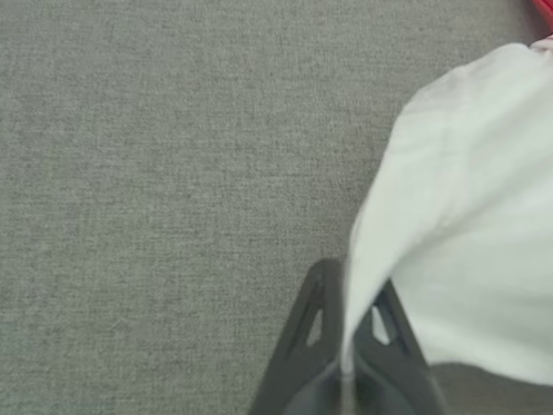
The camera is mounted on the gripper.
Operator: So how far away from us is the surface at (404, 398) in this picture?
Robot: Close to 71 mm.
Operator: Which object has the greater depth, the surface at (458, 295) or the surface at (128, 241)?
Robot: The surface at (128, 241) is further.
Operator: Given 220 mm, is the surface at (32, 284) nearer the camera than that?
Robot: Yes.
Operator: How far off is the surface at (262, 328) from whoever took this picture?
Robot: Its depth is about 163 mm.
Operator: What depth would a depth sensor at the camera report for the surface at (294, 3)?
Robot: Somewhere near 238 mm.
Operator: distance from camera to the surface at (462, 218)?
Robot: The surface at (462, 218) sits about 129 mm away.
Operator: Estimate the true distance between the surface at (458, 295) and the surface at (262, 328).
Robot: Best guess: 62 mm.
